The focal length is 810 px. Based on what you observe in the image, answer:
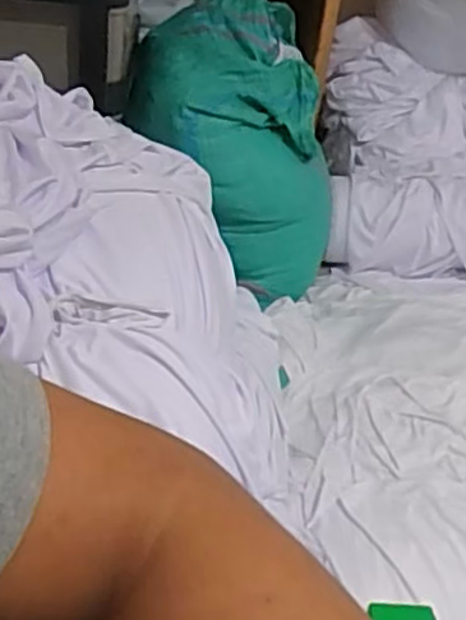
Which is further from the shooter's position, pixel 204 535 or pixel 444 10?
pixel 444 10

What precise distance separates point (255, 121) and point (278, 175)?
120 mm

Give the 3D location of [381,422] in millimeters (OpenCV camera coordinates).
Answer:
(262, 197, 1481)

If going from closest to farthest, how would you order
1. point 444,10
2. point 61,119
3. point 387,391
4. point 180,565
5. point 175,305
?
point 180,565 < point 175,305 < point 61,119 < point 387,391 < point 444,10

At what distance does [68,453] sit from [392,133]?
68.56 inches

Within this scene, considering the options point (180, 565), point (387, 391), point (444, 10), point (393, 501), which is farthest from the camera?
point (444, 10)

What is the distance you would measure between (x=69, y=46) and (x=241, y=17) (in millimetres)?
428

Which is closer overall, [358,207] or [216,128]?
[216,128]

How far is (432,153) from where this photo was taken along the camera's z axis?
1.921 meters

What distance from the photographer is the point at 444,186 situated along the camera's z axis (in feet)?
6.121

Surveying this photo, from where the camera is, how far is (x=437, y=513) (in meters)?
1.357

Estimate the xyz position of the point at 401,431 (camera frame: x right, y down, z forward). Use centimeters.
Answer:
(29.4, 21.0, 146.1)

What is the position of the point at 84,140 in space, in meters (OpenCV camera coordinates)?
(-0.202, -0.230, 1.082)

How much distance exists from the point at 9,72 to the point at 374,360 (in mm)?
905

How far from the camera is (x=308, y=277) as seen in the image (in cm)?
170.1

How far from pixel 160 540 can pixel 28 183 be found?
0.632 m

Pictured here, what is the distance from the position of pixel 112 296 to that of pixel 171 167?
0.322m

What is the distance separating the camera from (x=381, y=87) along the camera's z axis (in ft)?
6.467

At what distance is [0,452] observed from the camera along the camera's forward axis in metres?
0.303

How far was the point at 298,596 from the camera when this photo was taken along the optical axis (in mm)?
314

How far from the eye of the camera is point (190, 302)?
0.930 m

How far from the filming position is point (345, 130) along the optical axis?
2021 mm

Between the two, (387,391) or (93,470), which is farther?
(387,391)
